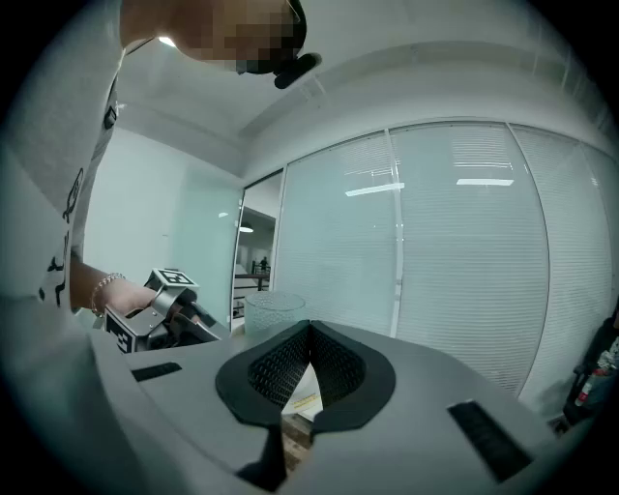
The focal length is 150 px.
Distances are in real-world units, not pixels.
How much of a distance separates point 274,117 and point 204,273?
287.8 cm

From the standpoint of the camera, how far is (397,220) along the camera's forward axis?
90.2 cm

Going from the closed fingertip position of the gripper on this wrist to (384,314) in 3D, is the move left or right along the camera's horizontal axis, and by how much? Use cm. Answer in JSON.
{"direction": "right", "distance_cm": 49.4}

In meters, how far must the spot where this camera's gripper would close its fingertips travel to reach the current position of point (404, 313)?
0.975

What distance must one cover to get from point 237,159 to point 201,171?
0.781 m

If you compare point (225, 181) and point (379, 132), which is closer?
point (379, 132)

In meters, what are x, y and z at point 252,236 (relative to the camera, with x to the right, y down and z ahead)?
(-1.004, -0.161, 2.450)

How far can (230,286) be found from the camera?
2.019 m

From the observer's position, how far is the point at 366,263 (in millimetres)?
986

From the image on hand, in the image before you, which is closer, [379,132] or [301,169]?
[379,132]

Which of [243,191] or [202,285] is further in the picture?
[243,191]

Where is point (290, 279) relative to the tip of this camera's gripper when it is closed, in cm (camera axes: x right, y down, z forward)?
(-17.9, 27.0, 123.9)

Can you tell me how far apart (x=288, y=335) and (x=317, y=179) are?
147.2 cm

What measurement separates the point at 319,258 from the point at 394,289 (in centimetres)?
61.2

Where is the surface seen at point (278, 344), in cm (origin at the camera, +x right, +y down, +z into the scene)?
(-1.9, 5.8, 7.4)

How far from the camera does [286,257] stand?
1422 millimetres

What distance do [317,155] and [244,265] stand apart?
2.125 m

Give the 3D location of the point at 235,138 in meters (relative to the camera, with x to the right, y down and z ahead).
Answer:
(-1.463, -2.093, 2.299)

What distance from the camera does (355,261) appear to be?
103.3 centimetres

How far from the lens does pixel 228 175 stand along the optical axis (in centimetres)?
211.7

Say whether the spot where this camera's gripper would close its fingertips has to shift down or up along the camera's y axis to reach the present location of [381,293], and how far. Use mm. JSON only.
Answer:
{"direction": "down", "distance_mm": 265}

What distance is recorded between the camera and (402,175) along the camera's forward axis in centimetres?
91.5

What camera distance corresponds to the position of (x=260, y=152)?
221.1 centimetres

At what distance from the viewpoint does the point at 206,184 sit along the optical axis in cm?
184.2

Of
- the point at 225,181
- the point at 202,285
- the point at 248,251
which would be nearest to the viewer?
the point at 202,285

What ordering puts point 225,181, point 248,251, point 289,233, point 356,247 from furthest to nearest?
point 248,251, point 225,181, point 289,233, point 356,247

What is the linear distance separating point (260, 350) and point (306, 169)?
1675 millimetres
